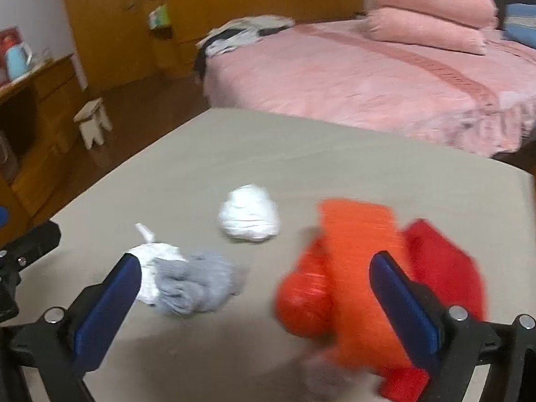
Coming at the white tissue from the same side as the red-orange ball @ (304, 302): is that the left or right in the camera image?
Right
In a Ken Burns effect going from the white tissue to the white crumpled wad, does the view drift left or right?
Right
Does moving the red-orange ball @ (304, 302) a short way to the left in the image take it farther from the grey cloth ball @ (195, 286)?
No
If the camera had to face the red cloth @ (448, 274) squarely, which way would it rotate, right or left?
Right
